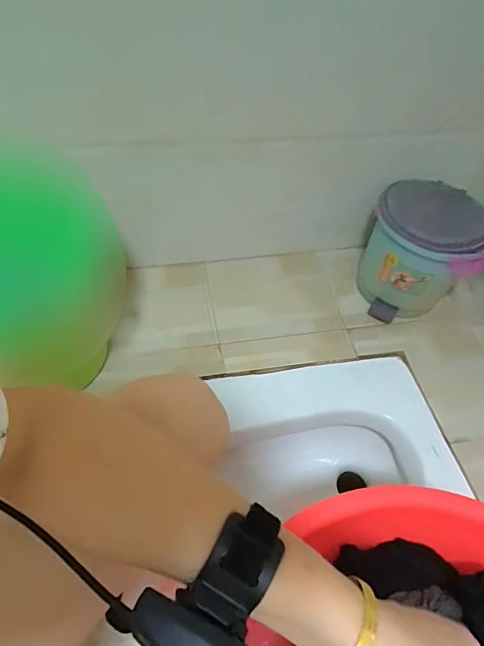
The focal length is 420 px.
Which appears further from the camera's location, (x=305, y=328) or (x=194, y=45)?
(x=305, y=328)

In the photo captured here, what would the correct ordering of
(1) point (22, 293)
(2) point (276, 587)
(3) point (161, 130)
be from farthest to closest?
(3) point (161, 130)
(1) point (22, 293)
(2) point (276, 587)

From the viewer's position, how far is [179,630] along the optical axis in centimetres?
22.0

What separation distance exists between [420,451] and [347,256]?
0.499 meters

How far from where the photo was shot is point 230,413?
0.847 metres

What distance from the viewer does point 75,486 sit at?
23.8 centimetres

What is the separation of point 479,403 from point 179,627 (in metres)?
0.864

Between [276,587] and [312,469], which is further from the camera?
[312,469]

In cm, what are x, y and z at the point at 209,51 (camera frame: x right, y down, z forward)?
(-4.3, -36.0, 56.6)

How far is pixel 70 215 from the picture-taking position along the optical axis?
1.509 feet

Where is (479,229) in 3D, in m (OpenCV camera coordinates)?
(0.467, -0.183, 0.847)

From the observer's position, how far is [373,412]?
2.804ft

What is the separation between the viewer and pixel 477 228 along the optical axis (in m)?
0.848

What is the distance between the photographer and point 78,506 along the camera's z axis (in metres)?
0.240

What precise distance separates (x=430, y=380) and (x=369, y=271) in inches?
10.99

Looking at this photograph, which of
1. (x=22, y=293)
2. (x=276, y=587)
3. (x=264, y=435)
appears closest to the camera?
(x=276, y=587)

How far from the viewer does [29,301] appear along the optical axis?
0.538 m

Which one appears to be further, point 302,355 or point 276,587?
point 302,355

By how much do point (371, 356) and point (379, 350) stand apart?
0.026m

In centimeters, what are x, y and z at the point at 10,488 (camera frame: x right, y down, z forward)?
(-13.2, 9.4, 23.7)

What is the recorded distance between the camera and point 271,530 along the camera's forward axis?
243 millimetres

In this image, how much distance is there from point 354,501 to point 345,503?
13 millimetres

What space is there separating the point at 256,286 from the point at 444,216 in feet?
1.423
